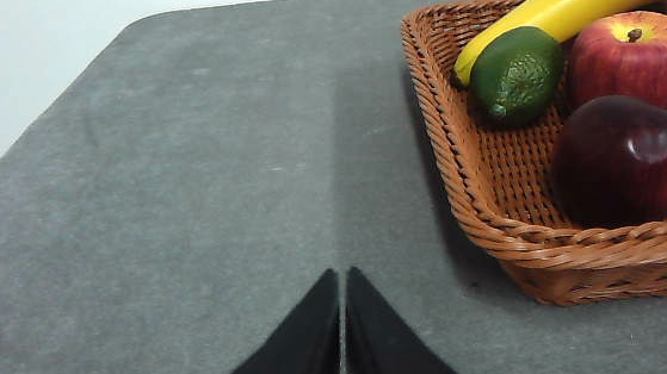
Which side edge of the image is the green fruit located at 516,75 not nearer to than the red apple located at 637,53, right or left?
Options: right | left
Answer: right
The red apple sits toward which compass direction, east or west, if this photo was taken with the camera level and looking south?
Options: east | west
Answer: west
